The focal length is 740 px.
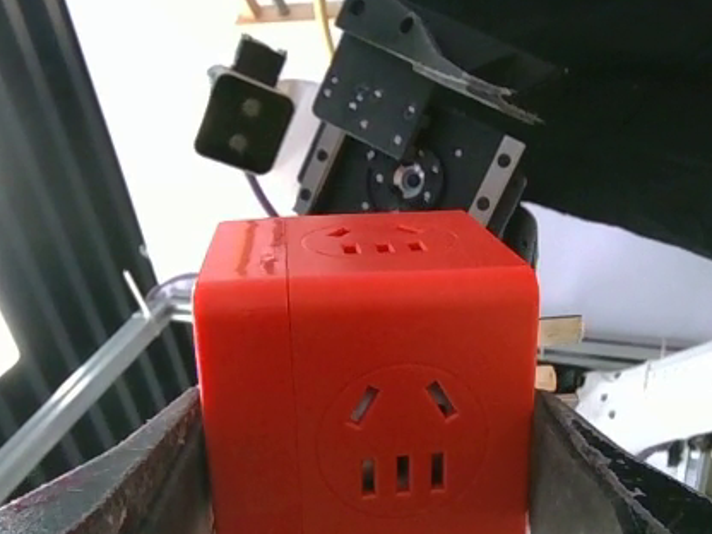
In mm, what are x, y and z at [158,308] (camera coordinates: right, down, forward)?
(-266, 58, 1017)

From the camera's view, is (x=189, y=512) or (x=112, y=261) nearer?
(x=189, y=512)

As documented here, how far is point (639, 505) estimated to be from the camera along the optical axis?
8.9 centimetres

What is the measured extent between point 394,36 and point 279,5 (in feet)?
1.776

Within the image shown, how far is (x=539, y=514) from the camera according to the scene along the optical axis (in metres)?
0.134

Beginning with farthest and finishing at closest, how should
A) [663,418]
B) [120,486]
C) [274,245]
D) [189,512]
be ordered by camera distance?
[663,418], [274,245], [189,512], [120,486]

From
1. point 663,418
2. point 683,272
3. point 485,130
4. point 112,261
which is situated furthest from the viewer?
point 112,261

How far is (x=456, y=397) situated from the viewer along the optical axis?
0.414 feet

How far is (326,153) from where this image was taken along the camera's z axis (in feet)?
1.147

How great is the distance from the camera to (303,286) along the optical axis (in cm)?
12.2

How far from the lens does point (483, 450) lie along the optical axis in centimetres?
12.9

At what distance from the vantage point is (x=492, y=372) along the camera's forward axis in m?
0.126

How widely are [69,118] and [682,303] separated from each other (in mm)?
2878

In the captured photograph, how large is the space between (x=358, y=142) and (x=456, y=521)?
0.797 ft

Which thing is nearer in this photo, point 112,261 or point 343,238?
point 343,238

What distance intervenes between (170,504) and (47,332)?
10.514 ft

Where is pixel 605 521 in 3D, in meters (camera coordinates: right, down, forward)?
(0.032, 0.033, 0.093)

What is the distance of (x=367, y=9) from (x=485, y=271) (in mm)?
218

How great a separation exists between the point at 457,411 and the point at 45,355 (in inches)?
126.81

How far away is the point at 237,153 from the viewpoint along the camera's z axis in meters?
0.362

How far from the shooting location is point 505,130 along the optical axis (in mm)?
328

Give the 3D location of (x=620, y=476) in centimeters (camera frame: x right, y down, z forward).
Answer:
(3.6, 2.9, 9.8)
